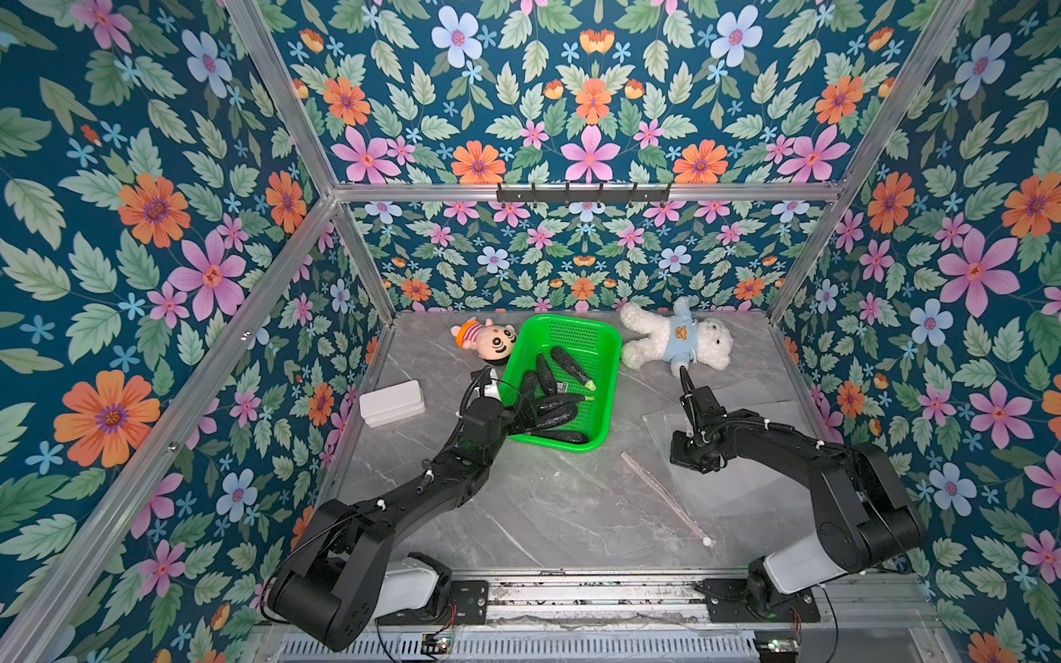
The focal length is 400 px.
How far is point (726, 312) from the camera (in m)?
1.247
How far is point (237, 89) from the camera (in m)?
0.703
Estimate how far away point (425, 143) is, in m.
0.875
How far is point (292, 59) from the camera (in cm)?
75.4
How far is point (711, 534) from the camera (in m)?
0.831
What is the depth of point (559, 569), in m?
0.812
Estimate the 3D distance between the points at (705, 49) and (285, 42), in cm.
76.7
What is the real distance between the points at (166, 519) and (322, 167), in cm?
72.3
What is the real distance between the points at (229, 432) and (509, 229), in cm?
71.9
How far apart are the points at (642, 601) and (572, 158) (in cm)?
92.5
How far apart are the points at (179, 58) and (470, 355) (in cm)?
74.8
